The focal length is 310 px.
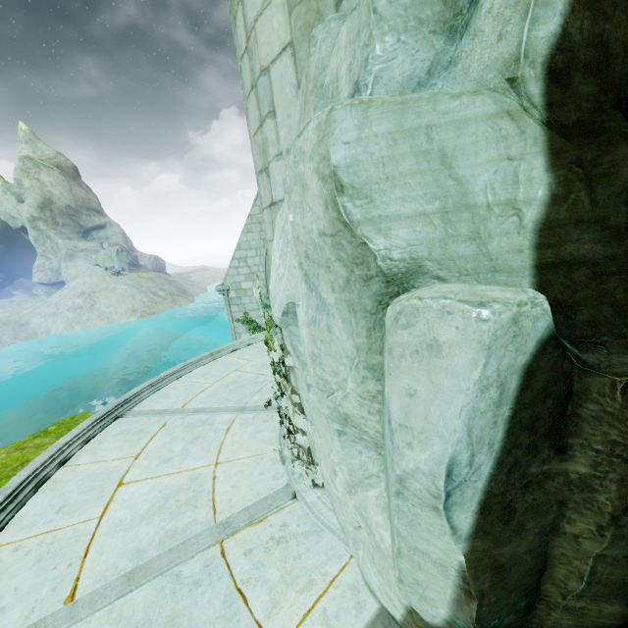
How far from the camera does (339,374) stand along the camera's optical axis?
1990mm

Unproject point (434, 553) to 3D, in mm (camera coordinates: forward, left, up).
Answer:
(1334, -511, -1019)

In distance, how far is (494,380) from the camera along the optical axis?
1.04 m

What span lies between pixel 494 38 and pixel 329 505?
13.7 ft

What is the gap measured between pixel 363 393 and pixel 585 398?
1.01 meters

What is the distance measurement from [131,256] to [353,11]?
220ft

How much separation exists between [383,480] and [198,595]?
2.39m

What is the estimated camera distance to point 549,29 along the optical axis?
1.20 meters

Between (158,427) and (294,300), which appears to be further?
(158,427)

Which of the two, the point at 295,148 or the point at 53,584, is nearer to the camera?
the point at 295,148

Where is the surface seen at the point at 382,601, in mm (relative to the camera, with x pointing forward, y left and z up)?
(2732, -593, -2498)

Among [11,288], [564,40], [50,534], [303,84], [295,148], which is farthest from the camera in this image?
[11,288]

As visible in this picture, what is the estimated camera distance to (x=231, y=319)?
1273 cm

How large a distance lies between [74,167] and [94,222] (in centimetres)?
1069

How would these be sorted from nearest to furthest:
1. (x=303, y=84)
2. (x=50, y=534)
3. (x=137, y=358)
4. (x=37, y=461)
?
(x=303, y=84) → (x=50, y=534) → (x=37, y=461) → (x=137, y=358)

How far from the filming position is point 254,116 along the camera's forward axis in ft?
11.1

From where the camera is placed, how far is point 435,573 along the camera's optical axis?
1390mm

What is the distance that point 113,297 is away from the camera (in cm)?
4653

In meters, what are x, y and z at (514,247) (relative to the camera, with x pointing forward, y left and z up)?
(1.31, -0.84, 0.28)

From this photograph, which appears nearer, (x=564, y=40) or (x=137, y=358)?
(x=564, y=40)

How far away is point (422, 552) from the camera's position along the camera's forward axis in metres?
1.38

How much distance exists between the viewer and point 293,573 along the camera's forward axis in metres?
3.12

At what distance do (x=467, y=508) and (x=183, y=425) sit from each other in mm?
5974
